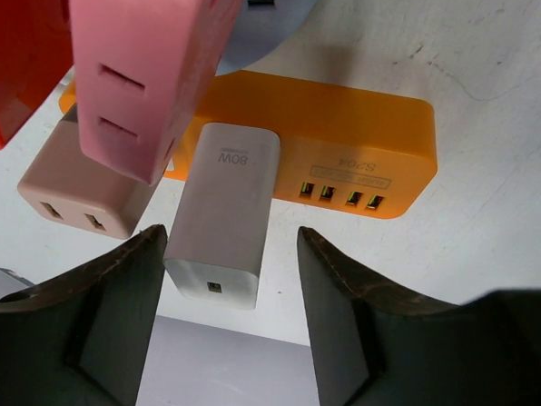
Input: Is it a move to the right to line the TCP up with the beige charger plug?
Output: no
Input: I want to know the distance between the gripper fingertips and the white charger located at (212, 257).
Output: 36 millimeters
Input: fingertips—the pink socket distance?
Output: 111 millimeters
